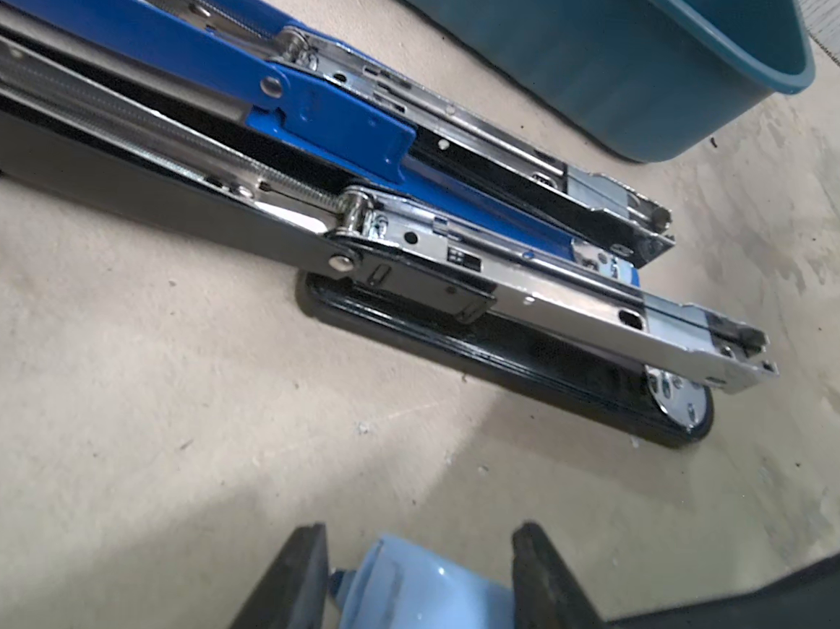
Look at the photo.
Question: If this photo were printed on thin paper and viewed through the back against a light, would the black stapler seen at 507,299 appear to the right or left of the blue stapler seen at 328,105?
Answer: Left

Question: Dragging a cursor across the photo from the right edge to the left edge, which would it pass first, the blue stapler seen at 328,105 or the black stapler seen at 507,299?
Answer: The black stapler

Question: Sliding a ruler held flat across the picture from its bottom edge upward, which of the black stapler seen at 507,299 or the blue stapler seen at 328,105 does the ruler reach first?
Answer: The black stapler

